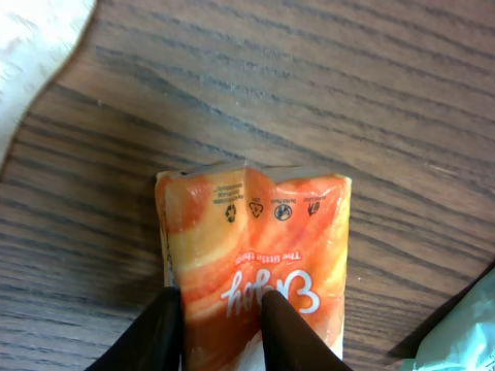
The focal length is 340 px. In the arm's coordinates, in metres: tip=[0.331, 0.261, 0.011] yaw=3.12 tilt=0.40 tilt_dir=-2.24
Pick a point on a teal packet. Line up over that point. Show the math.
Teal packet: at (494, 335)
Where the gripper would land: (224, 306)
Error right in the image ≈ 0.095 m
Error up in the image ≈ -0.019 m
Image right, in the arm's axes = (cos(yaw), sin(yaw)) = (cos(3.12), sin(3.12)) = (-1.000, 0.022)
Image up, in the arm's axes = (-sin(yaw), cos(yaw)) = (-0.022, -1.000)
Move = error right × image right + error up × image up = 0.095 × (-1.000, 0.022) + (-0.019) × (-0.022, -1.000) = (-0.095, 0.021) m
New position = tip + move = (0.331, 0.261) + (-0.095, 0.021) = (0.236, 0.282) m
Length of the move = √((-0.095)² + 0.021²) = 0.097 m
Lined up before the move (within 0.02 m)? 0.097 ≥ 0.02, so no
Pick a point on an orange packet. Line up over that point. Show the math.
Orange packet: at (254, 221)
Where the gripper would land: (224, 306)
Error right in the image ≈ 0.006 m
Error up in the image ≈ 0.026 m
Image right, in the arm's axes = (cos(yaw), sin(yaw)) = (cos(3.12), sin(3.12)) = (-1.000, 0.022)
Image up, in the arm's axes = (-sin(yaw), cos(yaw)) = (-0.022, -1.000)
Move = error right × image right + error up × image up = 0.006 × (-1.000, 0.022) + 0.026 × (-0.022, -1.000) = (-0.007, -0.026) m
New position = tip + move = (0.331, 0.261) + (-0.007, -0.026) = (0.324, 0.235) m
Length of the move = √((-0.007)² + (-0.026)²) = 0.027 m
Lined up before the move (within 0.02 m)? 0.027 ≥ 0.02, so no
